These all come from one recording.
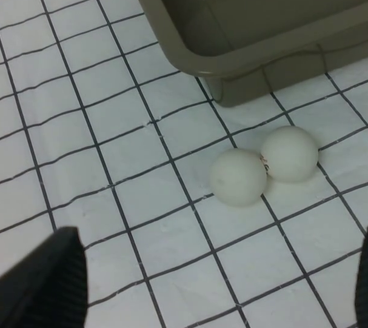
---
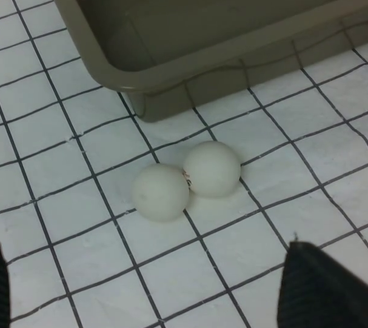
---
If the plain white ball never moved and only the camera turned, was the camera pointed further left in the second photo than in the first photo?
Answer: no
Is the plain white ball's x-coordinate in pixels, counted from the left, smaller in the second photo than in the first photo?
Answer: yes
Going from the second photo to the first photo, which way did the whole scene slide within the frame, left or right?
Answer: right
